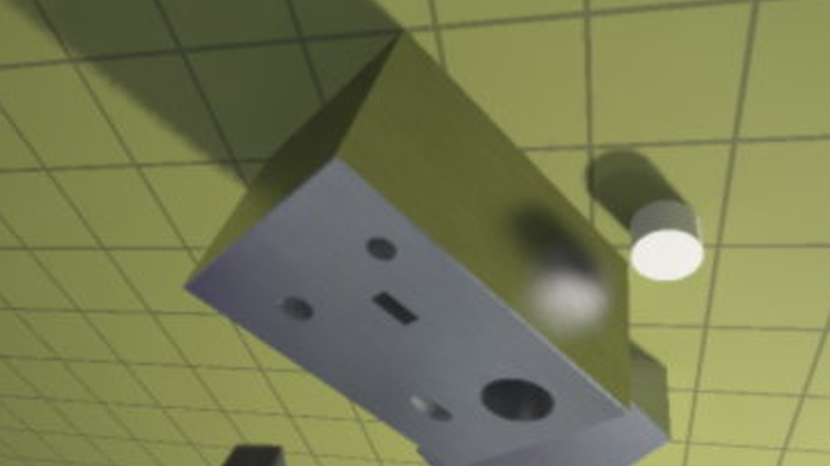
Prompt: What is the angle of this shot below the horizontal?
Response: 46°

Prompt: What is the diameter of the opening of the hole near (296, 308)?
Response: 1.1 centimeters

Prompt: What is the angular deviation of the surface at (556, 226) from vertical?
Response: 0°

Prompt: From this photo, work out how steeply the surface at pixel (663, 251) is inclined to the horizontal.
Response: 0°

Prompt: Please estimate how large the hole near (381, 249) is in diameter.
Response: 0.9 centimeters

